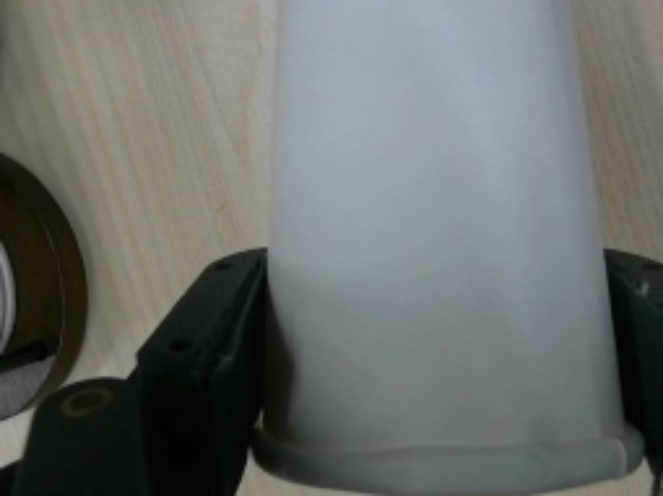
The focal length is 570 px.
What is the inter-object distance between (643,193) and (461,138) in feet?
0.352

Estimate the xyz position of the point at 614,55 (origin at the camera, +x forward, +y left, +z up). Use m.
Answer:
(0.146, -0.077, 0.052)

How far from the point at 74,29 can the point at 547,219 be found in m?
0.196

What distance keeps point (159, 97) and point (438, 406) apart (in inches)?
6.61

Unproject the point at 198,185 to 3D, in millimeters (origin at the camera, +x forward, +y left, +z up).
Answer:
(196, 44, 21)

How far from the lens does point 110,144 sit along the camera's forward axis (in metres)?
0.207

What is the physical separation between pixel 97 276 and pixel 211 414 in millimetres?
169

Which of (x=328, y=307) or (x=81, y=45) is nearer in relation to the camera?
(x=328, y=307)

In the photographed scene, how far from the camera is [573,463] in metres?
0.059

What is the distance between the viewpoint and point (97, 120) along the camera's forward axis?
0.681ft

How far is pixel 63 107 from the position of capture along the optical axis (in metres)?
0.212

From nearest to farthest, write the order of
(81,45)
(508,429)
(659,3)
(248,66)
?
1. (508,429)
2. (659,3)
3. (248,66)
4. (81,45)

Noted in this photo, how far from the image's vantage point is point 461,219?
0.065 meters

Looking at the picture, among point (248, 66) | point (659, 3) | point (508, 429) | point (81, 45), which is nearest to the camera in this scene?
point (508, 429)

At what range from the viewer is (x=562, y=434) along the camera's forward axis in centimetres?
6.0

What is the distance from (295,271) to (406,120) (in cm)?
2.3

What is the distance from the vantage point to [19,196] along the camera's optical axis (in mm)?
209

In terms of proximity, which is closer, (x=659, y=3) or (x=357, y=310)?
(x=357, y=310)

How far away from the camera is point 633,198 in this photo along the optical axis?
0.488 ft

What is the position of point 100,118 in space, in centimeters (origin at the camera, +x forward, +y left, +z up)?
(20.7, 8.1, 4.6)

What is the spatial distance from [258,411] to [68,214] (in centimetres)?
16.9

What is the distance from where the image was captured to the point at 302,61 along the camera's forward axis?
0.077m

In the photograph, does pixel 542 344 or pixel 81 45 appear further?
pixel 81 45
